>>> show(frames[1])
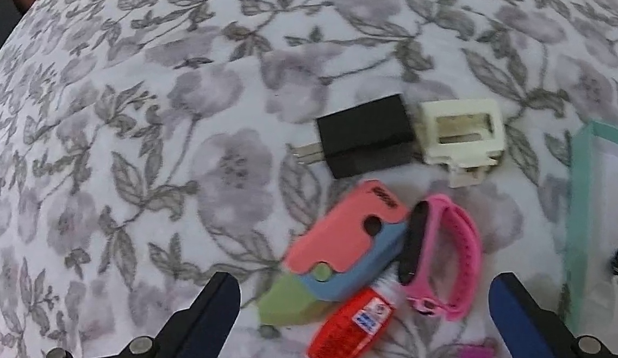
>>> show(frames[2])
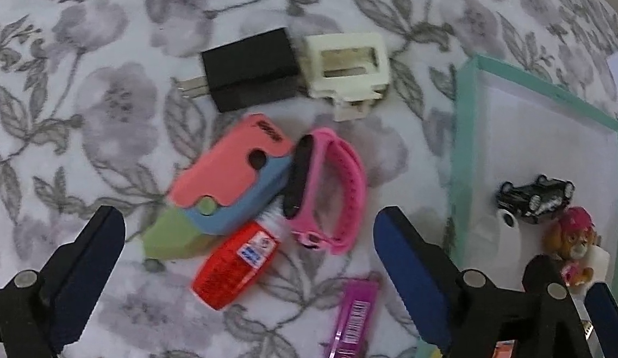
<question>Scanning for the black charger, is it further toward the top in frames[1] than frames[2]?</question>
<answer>No</answer>
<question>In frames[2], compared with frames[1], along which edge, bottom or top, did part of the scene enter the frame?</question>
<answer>Bottom</answer>
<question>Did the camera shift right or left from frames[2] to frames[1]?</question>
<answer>Left</answer>
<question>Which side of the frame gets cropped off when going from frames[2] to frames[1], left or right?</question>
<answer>Right</answer>
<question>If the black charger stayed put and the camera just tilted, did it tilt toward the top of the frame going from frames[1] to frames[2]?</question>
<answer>No</answer>
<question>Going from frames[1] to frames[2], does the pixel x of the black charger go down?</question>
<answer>Yes</answer>
